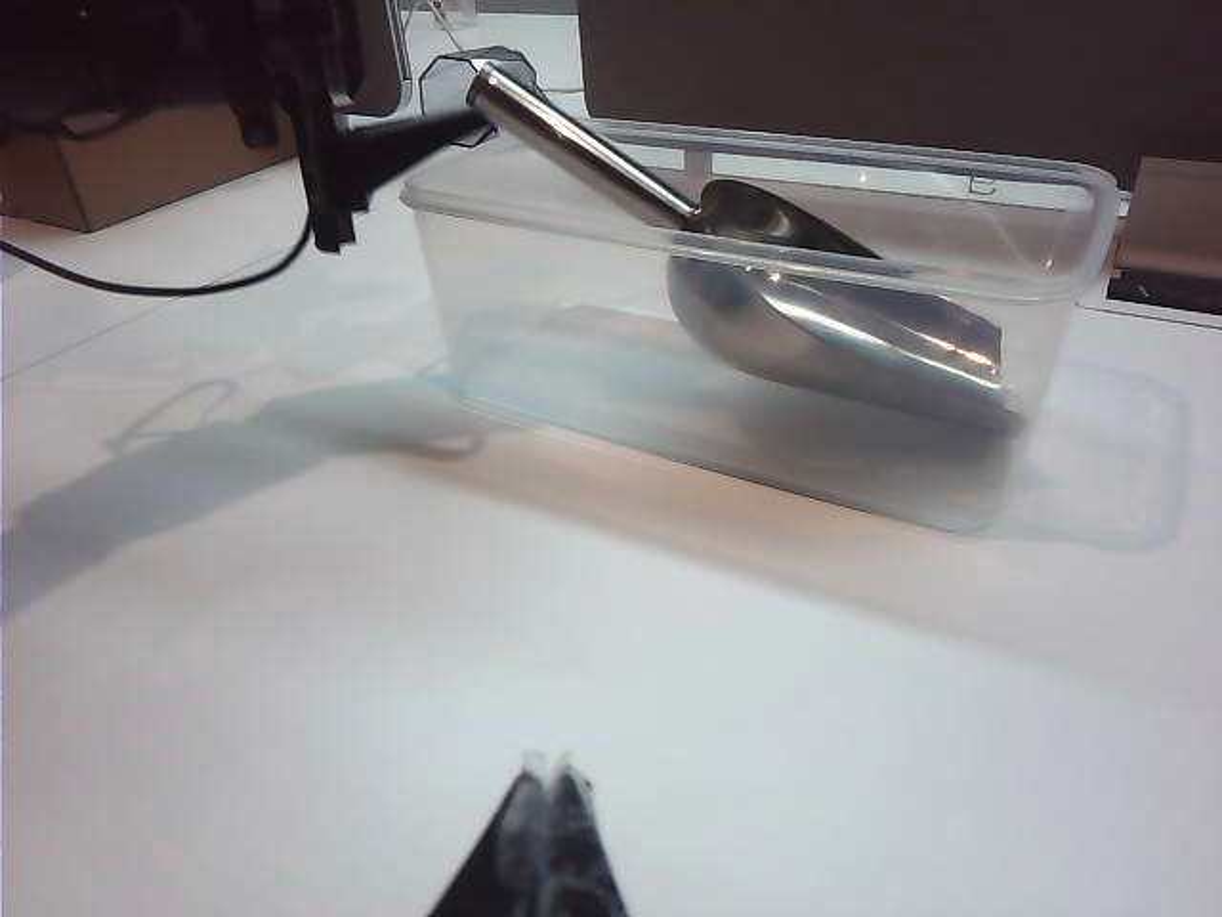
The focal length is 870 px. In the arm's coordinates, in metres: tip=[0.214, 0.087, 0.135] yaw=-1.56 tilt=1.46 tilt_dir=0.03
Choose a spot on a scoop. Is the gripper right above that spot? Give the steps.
Scoop: at (909, 352)
Going straight down, the gripper lands: below the picture
Error right in the picture: about 0.108 m
Error up in the picture: about 0.222 m
Picture right, in the arm's axes = (cos(yaw), sin(yaw)) = (cos(-1.56), sin(-1.56)) = (0.011, -1.000)
Picture up, in the arm's axes = (-sin(yaw), cos(yaw)) = (1.000, 0.011)
Move = error right * picture right + error up * picture up = 0.108 * (0.011, -1.000) + 0.222 * (1.000, 0.011) = (0.223, -0.106) m
Target = tip + move = (0.214, 0.087) + (0.223, -0.106) = (0.437, -0.019) m
Length of the move = sqrt(0.223^2 + (-0.106)^2) = 0.247 m
Lined up (within 0.02 m)? 0.247 >= 0.02, so no
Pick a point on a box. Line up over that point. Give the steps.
Box: at (562, 329)
Going straight down, the gripper lands: below the picture
Error right in the picture: about -0.025 m
Error up in the picture: about 0.289 m
Picture right, in the arm's axes = (cos(yaw), sin(yaw)) = (cos(-1.56), sin(-1.56)) = (0.011, -1.000)
Picture up, in the arm's axes = (-sin(yaw), cos(yaw)) = (1.000, 0.011)
Move = error right * picture right + error up * picture up = -0.025 * (0.011, -1.000) + 0.289 * (1.000, 0.011) = (0.289, 0.028) m
Target = tip + move = (0.214, 0.087) + (0.289, 0.028) = (0.503, 0.115) m
Length of the move = sqrt(0.289^2 + 0.028^2) = 0.290 m
Already lined up (within 0.02 m)? 0.290 >= 0.02, so no
